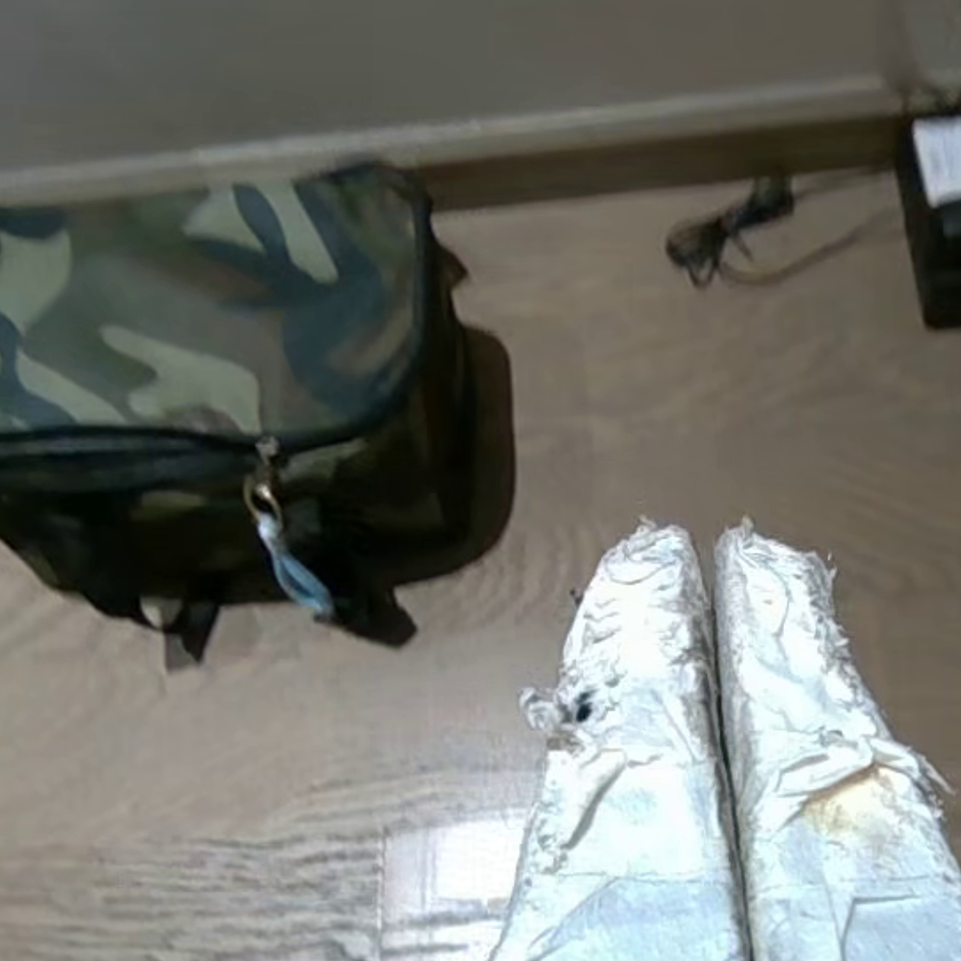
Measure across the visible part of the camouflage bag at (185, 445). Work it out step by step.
Real size ~ 28.3 cm
Endpoints: (159, 195), (205, 634)
Apparent size = sqrt((205 - 159)**2 + (634 - 195)**2) = 441 px
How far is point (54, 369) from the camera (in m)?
0.656
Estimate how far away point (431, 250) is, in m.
0.700
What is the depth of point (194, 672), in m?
0.775
